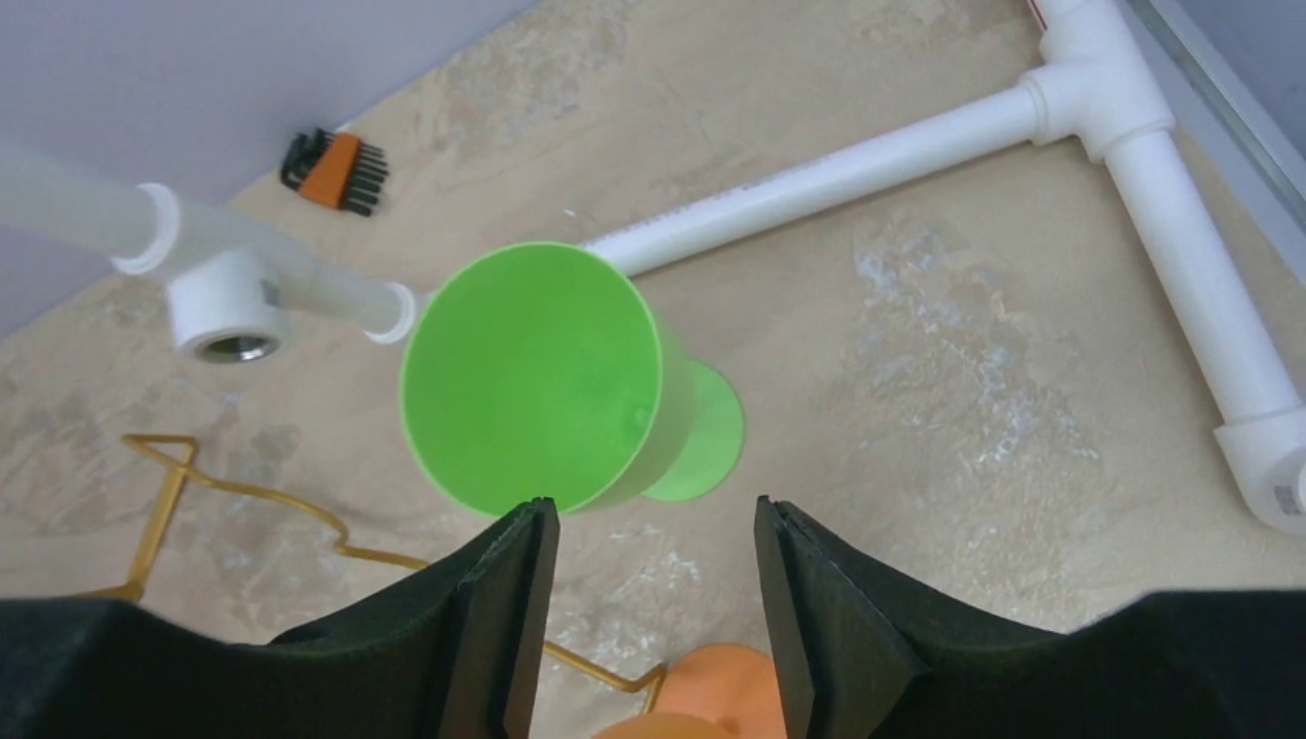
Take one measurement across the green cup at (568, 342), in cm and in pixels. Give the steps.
Actual size ≈ 8.9 cm
Endpoints: (564, 245), (576, 509)
Size in pixels = √((576 − 564)² + (509 − 245)²) = 264 px
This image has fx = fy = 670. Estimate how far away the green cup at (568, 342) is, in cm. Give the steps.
Distance from the camera = focal length × actual size ÷ size in pixels = 670 × 8.9 ÷ 264 = 22.6 cm
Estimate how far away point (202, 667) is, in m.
0.041
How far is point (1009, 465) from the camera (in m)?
0.304
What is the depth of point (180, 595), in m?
0.416
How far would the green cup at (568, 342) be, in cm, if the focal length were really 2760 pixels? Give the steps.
Distance from the camera = focal length × actual size ÷ size in pixels = 2760 × 8.9 ÷ 264 = 93.0 cm
